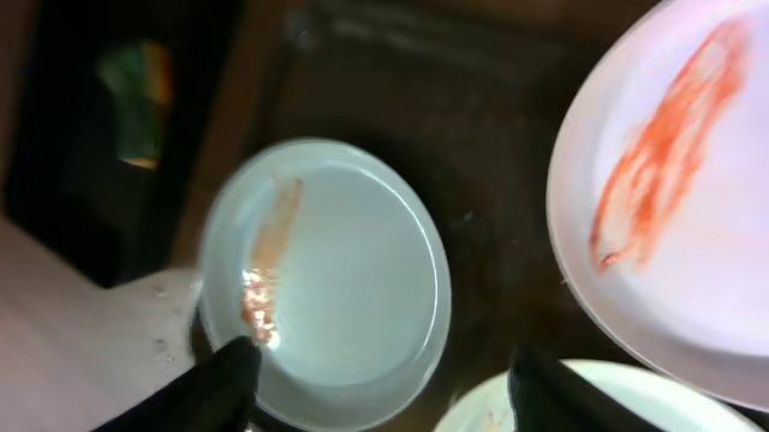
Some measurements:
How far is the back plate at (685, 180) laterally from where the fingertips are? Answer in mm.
right by 151 mm

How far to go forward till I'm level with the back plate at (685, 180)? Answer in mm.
approximately 111 mm

